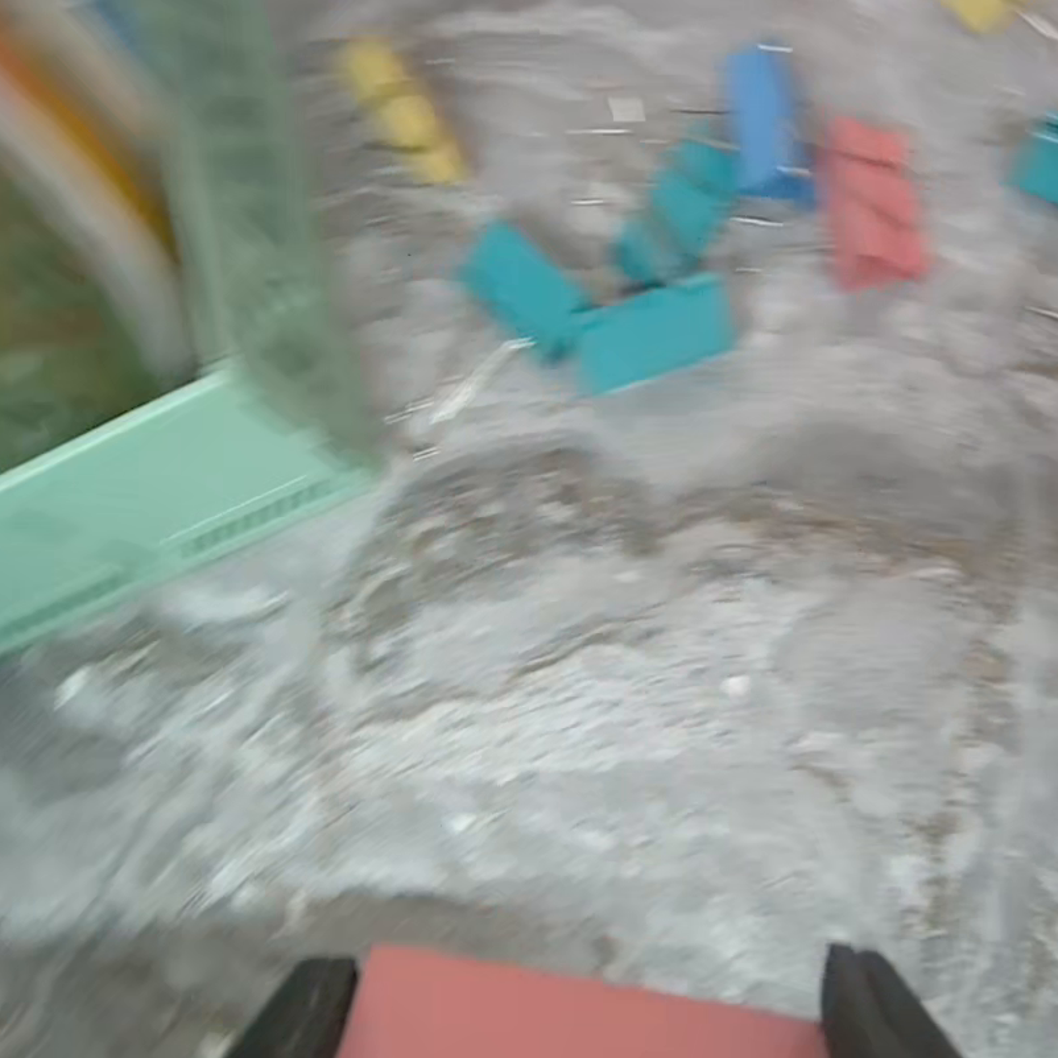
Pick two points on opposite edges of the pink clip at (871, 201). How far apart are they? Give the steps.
Physical size ≈ 5.5 cm
Edge pixels: (857, 122), (885, 281)
Size in the image = sqrt((885 - 857)^2 + (281 - 122)^2) = 161 px
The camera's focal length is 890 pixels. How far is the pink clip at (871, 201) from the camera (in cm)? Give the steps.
Distance from the camera = focal length * physical size / size in the image = 890 * 5.5 / 161 = 30.4 cm
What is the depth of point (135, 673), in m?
0.320
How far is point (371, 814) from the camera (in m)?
0.285
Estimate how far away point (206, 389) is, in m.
0.234
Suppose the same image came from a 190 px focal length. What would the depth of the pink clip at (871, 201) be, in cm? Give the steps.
Distance from the camera = focal length * physical size / size in the image = 190 * 5.5 / 161 = 6.5 cm
